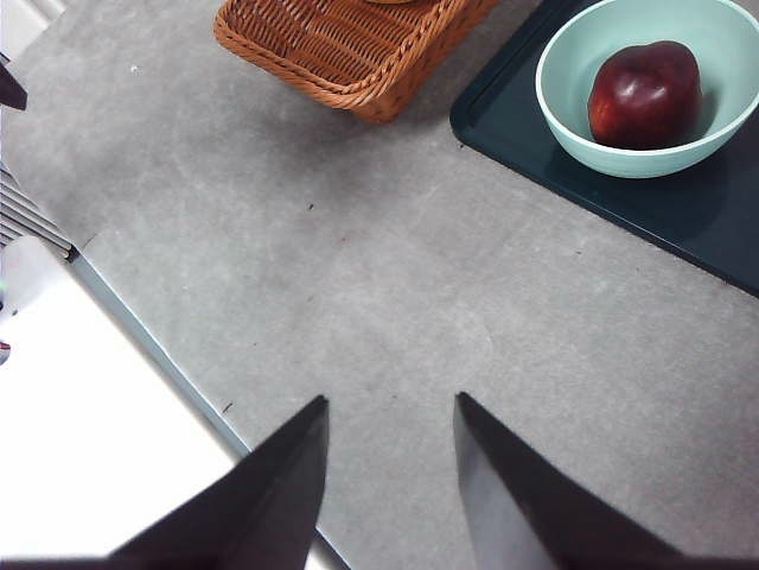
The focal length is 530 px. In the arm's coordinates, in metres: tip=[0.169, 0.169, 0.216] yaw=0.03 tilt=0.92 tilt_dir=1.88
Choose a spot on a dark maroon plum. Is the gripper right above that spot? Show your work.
Dark maroon plum: at (643, 94)
Going straight down, the gripper lands at: (512, 505)
Gap right in the image ≈ 0.100 m
Gap up in the image ≈ 0.200 m
Image right, in the arm's axes = (cos(yaw), sin(yaw)) = (cos(0.03), sin(0.03)) = (1.000, 0.030)
Image up, in the arm's axes = (-sin(yaw), cos(yaw)) = (-0.030, 1.000)
Move = gap right · image right + gap up · image up = 0.100 · (1.000, 0.030) + 0.200 · (-0.030, 1.000) = (0.094, 0.203) m
Goal = tip + move = (0.169, 0.169) + (0.094, 0.203) = (0.263, 0.372) m
Distance to move = √(0.094² + 0.203²) = 0.224 m
Lined up (within 0.02 m)? 0.224 ≥ 0.02, so no
